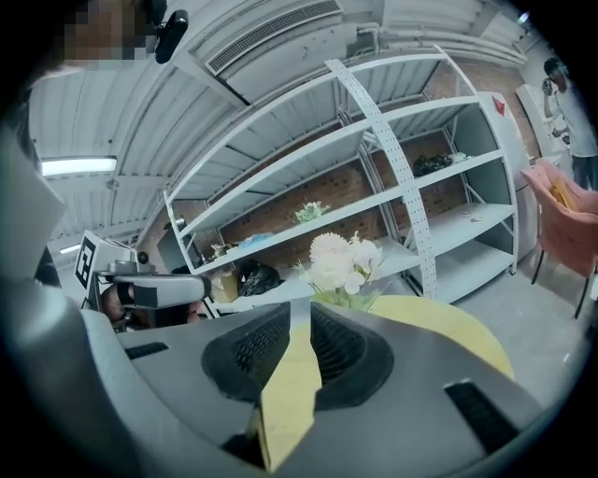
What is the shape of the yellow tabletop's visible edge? Curved, apparently round
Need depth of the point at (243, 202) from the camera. Approx. 118.6 cm.
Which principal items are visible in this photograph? Shelving, flowers, a table, a chair, people and a gripper
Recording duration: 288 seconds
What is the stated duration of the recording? 288 seconds
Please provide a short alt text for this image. A fisheye view from a gripper shows pale flowers in front of a large metal shelving unit.
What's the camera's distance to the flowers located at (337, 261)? Approx. 17.6 cm.
